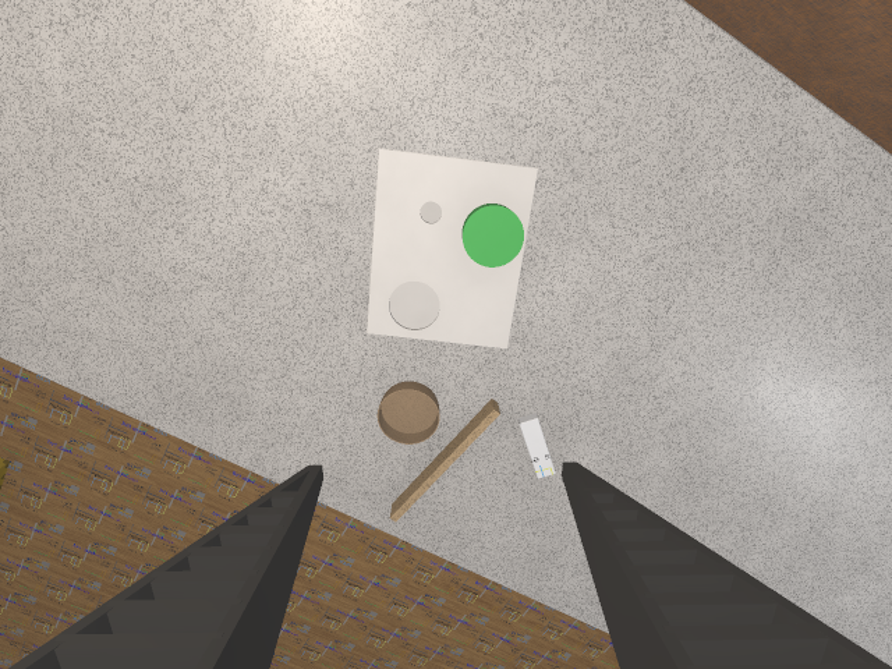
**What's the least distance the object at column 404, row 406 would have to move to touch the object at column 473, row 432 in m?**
0.028

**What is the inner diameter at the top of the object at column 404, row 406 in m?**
0.061

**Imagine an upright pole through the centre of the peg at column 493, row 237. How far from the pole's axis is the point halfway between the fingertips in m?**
0.048

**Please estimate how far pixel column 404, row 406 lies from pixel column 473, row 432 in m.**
0.076

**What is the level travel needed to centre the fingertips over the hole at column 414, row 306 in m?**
0.054

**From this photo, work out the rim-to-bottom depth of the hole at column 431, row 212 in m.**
0.005

